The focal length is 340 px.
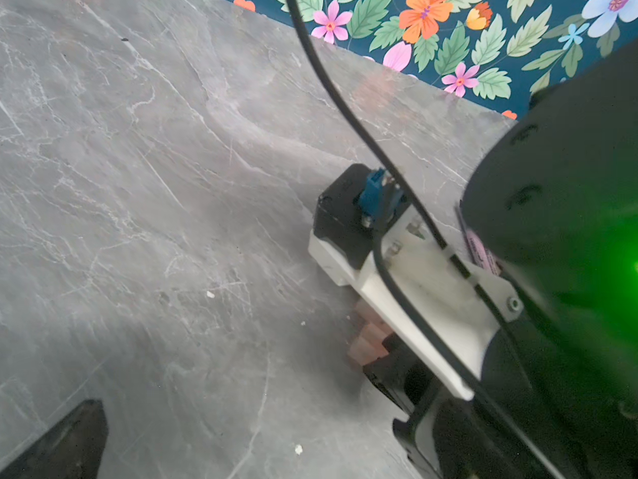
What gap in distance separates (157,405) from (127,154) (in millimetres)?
177

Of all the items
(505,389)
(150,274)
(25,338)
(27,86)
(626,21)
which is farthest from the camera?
(626,21)

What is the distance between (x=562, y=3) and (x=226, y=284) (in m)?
0.619

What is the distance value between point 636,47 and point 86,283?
250mm

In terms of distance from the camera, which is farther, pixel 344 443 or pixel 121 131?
pixel 121 131

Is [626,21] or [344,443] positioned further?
[626,21]

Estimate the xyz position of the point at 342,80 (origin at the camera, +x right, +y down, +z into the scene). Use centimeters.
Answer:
(2.8, -19.9, 45.5)

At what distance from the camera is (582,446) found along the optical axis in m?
0.115

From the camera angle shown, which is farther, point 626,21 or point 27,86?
point 626,21

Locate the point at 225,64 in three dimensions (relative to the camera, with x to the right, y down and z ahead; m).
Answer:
(-0.107, -0.183, 0.363)

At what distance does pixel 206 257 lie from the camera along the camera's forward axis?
9.48 inches

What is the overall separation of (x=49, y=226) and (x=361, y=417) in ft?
0.781

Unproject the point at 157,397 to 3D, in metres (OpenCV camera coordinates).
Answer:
(-0.093, 0.084, 0.186)

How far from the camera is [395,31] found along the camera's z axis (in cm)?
53.5

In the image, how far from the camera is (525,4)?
0.529m

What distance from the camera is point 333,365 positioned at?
0.246 meters

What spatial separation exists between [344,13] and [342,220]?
471mm

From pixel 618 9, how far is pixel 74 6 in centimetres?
72.8

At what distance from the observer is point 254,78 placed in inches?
14.68

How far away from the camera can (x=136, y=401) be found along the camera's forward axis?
7.09 inches

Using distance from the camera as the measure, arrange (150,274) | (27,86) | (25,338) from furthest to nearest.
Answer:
(27,86), (150,274), (25,338)

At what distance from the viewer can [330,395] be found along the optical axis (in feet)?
0.770

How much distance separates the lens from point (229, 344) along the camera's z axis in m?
0.219
